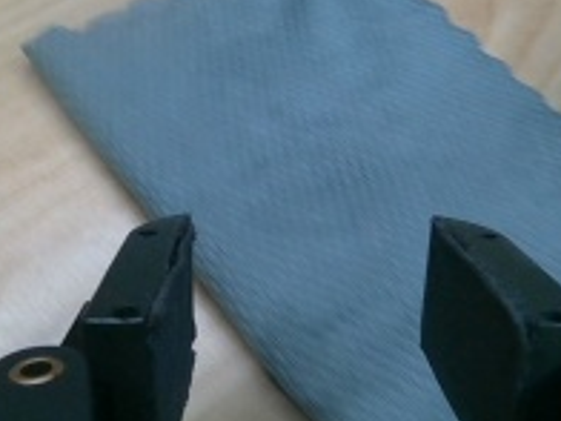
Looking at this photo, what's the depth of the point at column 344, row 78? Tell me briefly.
Measured from the camera, the point at column 344, row 78 is 18.3 cm away.
